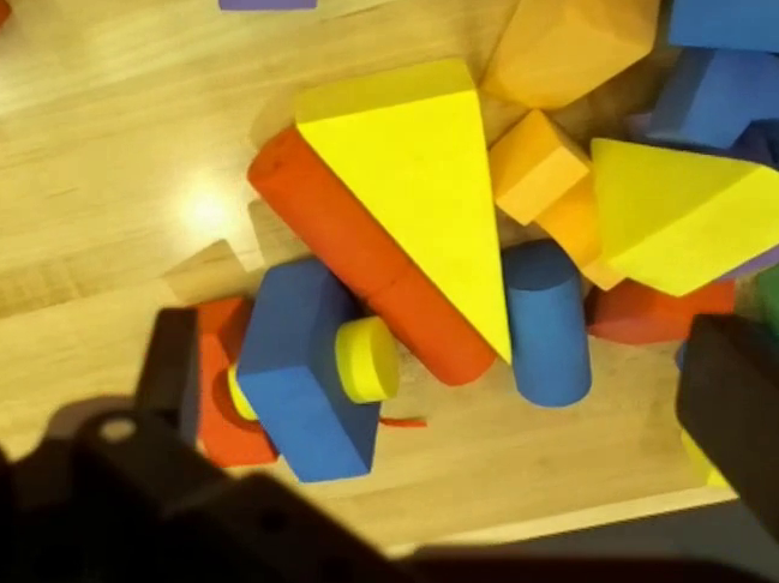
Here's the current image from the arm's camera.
Q1. Hey, how wide's the red block?
A1. 1.2 inches

Q2. Tell me the distance between the camera and the red block.
A2. 15.6 inches

